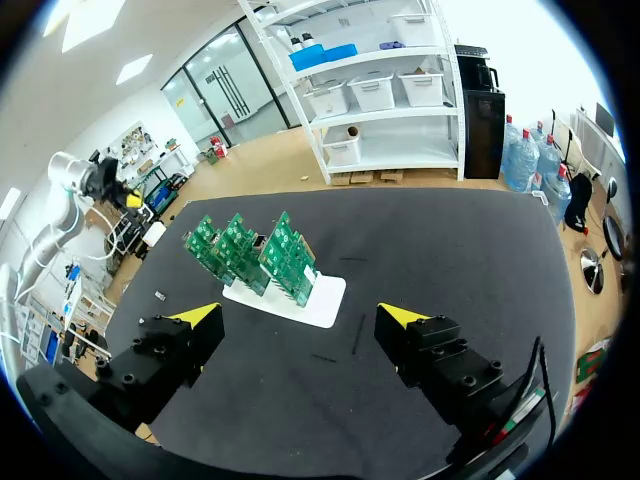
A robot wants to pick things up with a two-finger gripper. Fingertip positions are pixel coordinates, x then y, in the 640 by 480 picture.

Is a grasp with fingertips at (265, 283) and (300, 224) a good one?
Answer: Yes

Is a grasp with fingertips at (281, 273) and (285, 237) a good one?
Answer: No

